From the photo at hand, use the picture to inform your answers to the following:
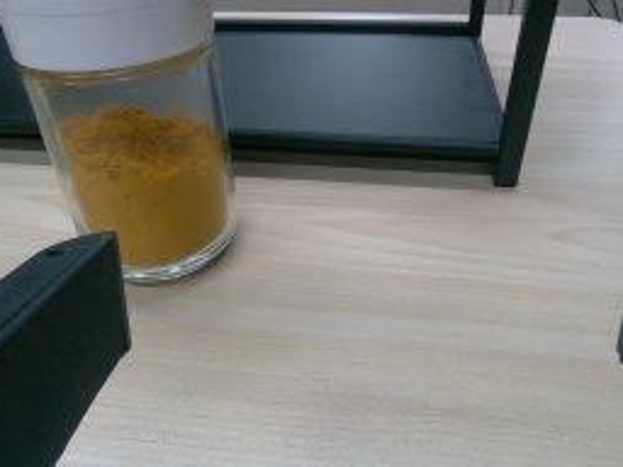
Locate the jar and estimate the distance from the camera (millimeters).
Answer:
(127,105), 146 millimeters

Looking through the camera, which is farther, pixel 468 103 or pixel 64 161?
pixel 468 103

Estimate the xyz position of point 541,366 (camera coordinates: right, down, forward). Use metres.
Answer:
(0.068, 0.039, 0.156)

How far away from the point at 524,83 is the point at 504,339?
0.333 ft

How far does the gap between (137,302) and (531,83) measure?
167mm

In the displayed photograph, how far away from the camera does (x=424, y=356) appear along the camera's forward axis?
16.0cm

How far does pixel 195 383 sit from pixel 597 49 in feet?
1.250

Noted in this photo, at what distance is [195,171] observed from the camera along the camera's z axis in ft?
0.549

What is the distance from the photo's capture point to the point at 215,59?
0.540 feet

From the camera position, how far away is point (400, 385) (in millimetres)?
152

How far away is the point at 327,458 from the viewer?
0.442 ft

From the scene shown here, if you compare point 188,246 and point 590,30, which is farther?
point 590,30

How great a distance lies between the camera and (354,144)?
0.793 ft

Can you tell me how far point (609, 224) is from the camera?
0.211 metres

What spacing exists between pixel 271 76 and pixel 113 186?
0.176 meters

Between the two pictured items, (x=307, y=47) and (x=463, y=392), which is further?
(x=307, y=47)

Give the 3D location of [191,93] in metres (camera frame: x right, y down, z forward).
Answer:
(-0.035, -0.041, 0.155)

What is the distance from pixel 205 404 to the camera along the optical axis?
0.488 ft
